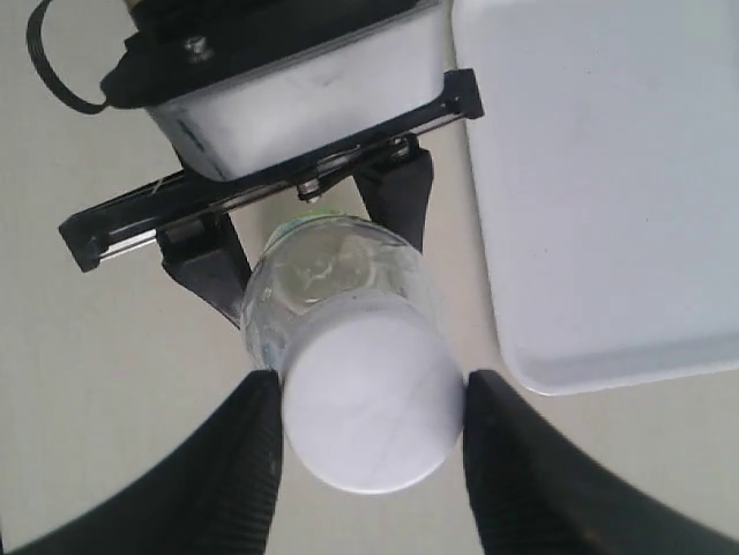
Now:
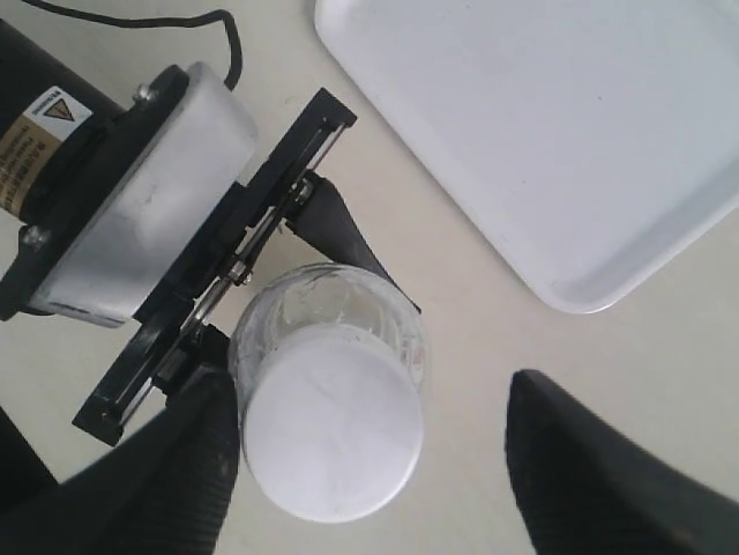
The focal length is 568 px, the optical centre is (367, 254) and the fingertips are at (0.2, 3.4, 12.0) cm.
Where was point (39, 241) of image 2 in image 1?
[200, 55]
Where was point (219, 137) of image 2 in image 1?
[420, 66]
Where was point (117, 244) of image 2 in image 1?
[273, 107]
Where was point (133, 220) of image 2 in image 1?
[302, 93]
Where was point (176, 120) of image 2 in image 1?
[399, 26]
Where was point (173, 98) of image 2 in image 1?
[404, 3]
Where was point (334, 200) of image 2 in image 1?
[426, 175]
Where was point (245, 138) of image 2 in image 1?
[435, 81]
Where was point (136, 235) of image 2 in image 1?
[295, 110]
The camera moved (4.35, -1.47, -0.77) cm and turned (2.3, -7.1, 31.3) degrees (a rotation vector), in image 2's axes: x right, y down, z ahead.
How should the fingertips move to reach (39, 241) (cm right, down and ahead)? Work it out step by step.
Match in image 1: (200, 55)
Lens distortion: small
Corrected for the turn = (200, 55) rotated by (-2.3, 7.1, -31.3) degrees = (204, 178)
Disparity in x = 204 - 39 = 165 px
Pixels from centre = 204 - 367 = -163 px
Depth = (focal length · move right - pixels from centre · move ahead) / disparity = (568 · 4.35 - (-163) · (-0.77)) / 165 = (2470.8 - 125.51) / 165 = 2345.29 / 165 = 14.2 cm
Right of the camera = (x - centre x) · depth / focal length = (39 - 367) · 14.2 / 568 = -8.2 cm
Down from the camera = (y - centre y) · depth / focal length = (241 - 254) · 14.2 / 568 = -0.3 cm
Offset = (right, down, depth) - fingertips = (-8.2, -0.3, 14.2) - (0.2, 3.4, 12.0) = (-8.4, -3.7, 2.2) cm
If I closed now, would that point be between the fingertips? no
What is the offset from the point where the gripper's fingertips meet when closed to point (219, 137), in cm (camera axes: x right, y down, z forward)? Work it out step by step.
Match in image 1: (420, 66)
Lens distortion: small
Corrected for the turn = (420, 66) rotated by (-2.3, 7.1, -31.3) degrees = (388, 70)
Disparity in x = 388 - 219 = 169 px
Pixels from centre = 388 - 367 = 21 px
Depth = (focal length · move right - pixels from centre · move ahead) / disparity = (568 · 4.35 - 21 · (-0.77)) / 169 = (2470.8 - (-16.17)) / 169 = 2486.97 / 169 = 14.7 cm
Right of the camera = (x - centre x) · depth / focal length = (219 - 367) · 14.7 / 568 = -3.8 cm
Down from the camera = (y - centre y) · depth / focal length = (137 - 254) · 14.7 / 568 = -3.0 cm
Offset = (right, down, depth) - fingertips = (-3.8, -3.0, 14.7) - (0.2, 3.4, 12.0) = (-4.0, -6.4, 2.7) cm
If I closed now, would that point be between the fingertips? no
